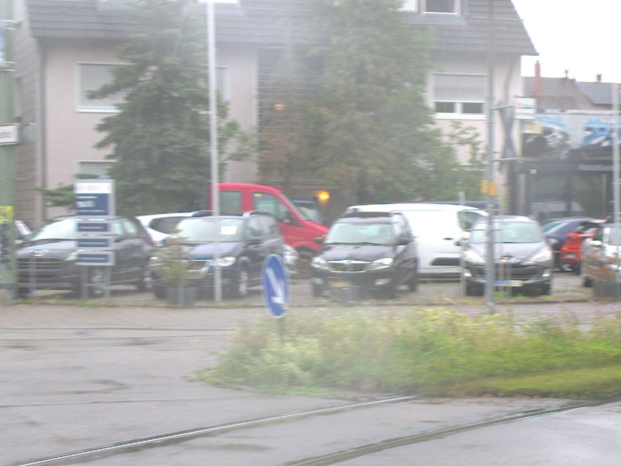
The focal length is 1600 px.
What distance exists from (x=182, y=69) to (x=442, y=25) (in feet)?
36.3

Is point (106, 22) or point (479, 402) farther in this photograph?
point (106, 22)

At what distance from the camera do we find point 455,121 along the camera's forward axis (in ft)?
167

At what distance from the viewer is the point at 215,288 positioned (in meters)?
29.2

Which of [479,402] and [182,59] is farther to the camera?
[182,59]

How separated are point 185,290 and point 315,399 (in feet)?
48.4

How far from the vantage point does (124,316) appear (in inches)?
994

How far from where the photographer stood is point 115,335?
68.2 ft

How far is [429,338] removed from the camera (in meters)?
15.3

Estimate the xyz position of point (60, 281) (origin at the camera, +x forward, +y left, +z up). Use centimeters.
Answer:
(2979, 468, -91)

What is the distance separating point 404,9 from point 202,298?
2086 cm

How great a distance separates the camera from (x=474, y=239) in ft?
96.8

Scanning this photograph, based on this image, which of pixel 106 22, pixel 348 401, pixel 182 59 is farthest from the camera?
pixel 106 22

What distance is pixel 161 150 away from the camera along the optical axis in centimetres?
4215

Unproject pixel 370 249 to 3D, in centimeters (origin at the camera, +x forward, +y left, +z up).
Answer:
(2979, -111, -31)

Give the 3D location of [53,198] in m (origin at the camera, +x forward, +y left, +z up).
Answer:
(46.78, 7.55, 1.01)

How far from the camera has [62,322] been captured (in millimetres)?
24364

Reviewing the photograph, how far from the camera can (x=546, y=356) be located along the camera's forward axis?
51.5ft

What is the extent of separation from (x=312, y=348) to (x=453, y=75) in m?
37.5

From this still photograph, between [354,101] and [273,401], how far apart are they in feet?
112

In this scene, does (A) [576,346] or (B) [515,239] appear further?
(B) [515,239]

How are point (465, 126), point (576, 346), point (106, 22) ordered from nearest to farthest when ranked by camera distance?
1. point (576, 346)
2. point (106, 22)
3. point (465, 126)

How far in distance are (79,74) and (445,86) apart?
38.5 ft
